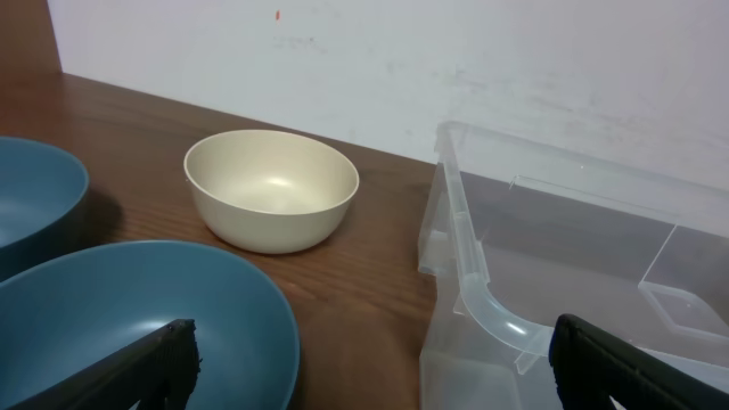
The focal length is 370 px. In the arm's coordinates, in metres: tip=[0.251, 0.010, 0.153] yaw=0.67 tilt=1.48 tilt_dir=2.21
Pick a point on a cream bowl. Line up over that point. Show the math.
Cream bowl: at (275, 182)
Where the gripper would land: below the picture
Gap right in the picture ≈ -0.073 m
Gap up in the picture ≈ 0.325 m
Picture right, in the arm's axes = (cos(yaw), sin(yaw)) = (cos(0.67), sin(0.67)) = (0.784, 0.621)
Picture up, in the arm's axes = (-sin(yaw), cos(yaw)) = (-0.621, 0.784)
Move = gap right * picture right + gap up * picture up = -0.073 * (0.784, 0.621) + 0.325 * (-0.621, 0.784) = (-0.259, 0.209) m
Target = tip + move = (0.251, 0.010) + (-0.259, 0.209) = (-0.008, 0.219) m
Length of the move = sqrt((-0.259)^2 + 0.209^2) = 0.333 m
Lined up already (within 0.02 m)? 0.333 >= 0.02, so no
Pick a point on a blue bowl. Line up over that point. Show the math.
Blue bowl: at (92, 300)
Where the gripper would land: below the picture
Gap right in the picture ≈ -0.151 m
Gap up in the picture ≈ 0.111 m
Picture right, in the arm's axes = (cos(yaw), sin(yaw)) = (cos(0.67), sin(0.67)) = (0.784, 0.621)
Picture up, in the arm's axes = (-sin(yaw), cos(yaw)) = (-0.621, 0.784)
Move = gap right * picture right + gap up * picture up = -0.151 * (0.784, 0.621) + 0.111 * (-0.621, 0.784) = (-0.187, -0.007) m
Target = tip + move = (0.251, 0.010) + (-0.187, -0.007) = (0.064, 0.003) m
Length of the move = sqrt((-0.187)^2 + (-0.007)^2) = 0.187 m
Lined up already (within 0.02 m)? 0.187 >= 0.02, so no
